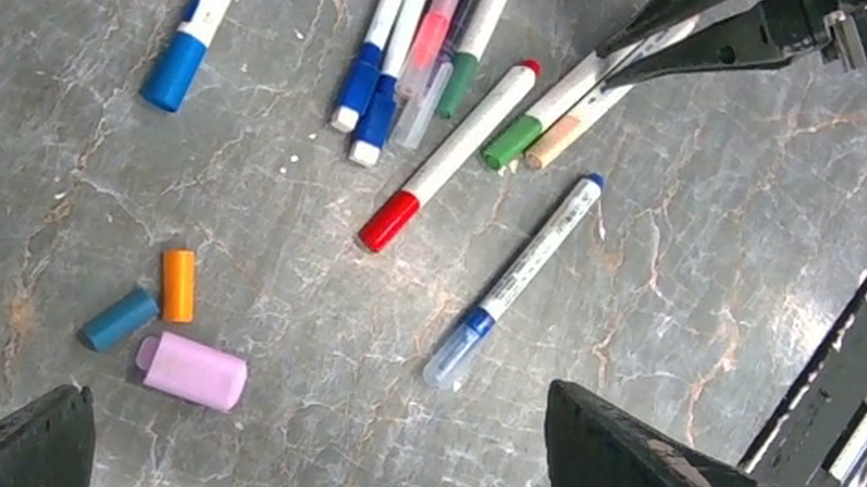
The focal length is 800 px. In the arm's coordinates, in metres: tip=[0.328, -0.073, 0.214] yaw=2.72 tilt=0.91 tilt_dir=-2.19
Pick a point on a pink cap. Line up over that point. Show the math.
Pink cap: at (191, 372)
Where the gripper would land: (208, 349)
Error right in the image ≈ -0.007 m
Error up in the image ≈ -0.009 m
Image right, in the arm's axes = (cos(yaw), sin(yaw)) = (cos(2.72), sin(2.72)) = (-0.912, 0.409)
Image up, in the arm's axes = (-sin(yaw), cos(yaw)) = (-0.409, -0.912)
Move = error right · image right + error up · image up = -0.007 · (-0.912, 0.409) + (-0.009) · (-0.409, -0.912) = (0.010, 0.005) m
Target = tip + move = (0.328, -0.073) + (0.010, 0.005) = (0.338, -0.068) m
Length of the move = √(0.010² + 0.005²) = 0.011 m
Already lined up (within 0.02 m)? 0.011 < 0.02, so yes
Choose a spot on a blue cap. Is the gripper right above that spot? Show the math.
Blue cap: at (175, 68)
Where the gripper would land: (208, 349)
Error right in the image ≈ -0.013 m
Error up in the image ≈ 0.116 m
Image right, in the arm's axes = (cos(yaw), sin(yaw)) = (cos(2.72), sin(2.72)) = (-0.912, 0.409)
Image up, in the arm's axes = (-sin(yaw), cos(yaw)) = (-0.409, -0.912)
Move = error right · image right + error up · image up = -0.013 · (-0.912, 0.409) + 0.116 · (-0.409, -0.912) = (-0.036, -0.111) m
Target = tip + move = (0.328, -0.073) + (-0.036, -0.111) = (0.292, -0.184) m
Length of the move = √((-0.036)² + (-0.111)²) = 0.117 m
Lined up (within 0.02 m)? 0.117 ≥ 0.02, so no
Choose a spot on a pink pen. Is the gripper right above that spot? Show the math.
Pink pen: at (436, 28)
Where the gripper would land: (208, 349)
Error right in the image ≈ 0.104 m
Error up in the image ≈ 0.144 m
Image right, in the arm's axes = (cos(yaw), sin(yaw)) = (cos(2.72), sin(2.72)) = (-0.912, 0.409)
Image up, in the arm's axes = (-sin(yaw), cos(yaw)) = (-0.409, -0.912)
Move = error right · image right + error up · image up = 0.104 · (-0.912, 0.409) + 0.144 · (-0.409, -0.912) = (-0.154, -0.089) m
Target = tip + move = (0.328, -0.073) + (-0.154, -0.089) = (0.174, -0.162) m
Length of the move = √((-0.154)² + (-0.089)²) = 0.178 m
Lined up (within 0.02 m)? 0.178 ≥ 0.02, so no
